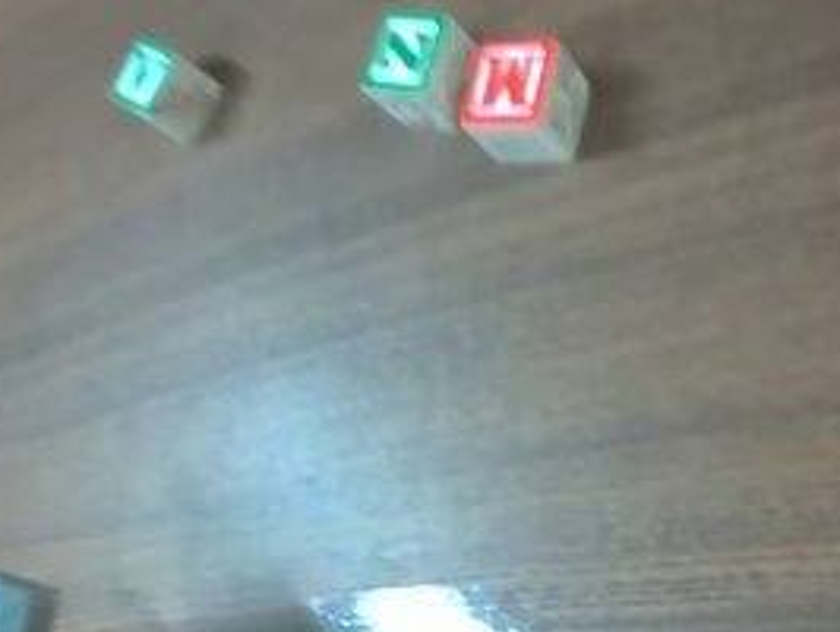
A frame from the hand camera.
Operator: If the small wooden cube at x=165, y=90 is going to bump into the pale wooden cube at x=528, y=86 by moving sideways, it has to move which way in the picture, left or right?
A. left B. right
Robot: B
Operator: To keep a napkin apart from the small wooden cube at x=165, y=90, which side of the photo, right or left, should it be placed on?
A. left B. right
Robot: B
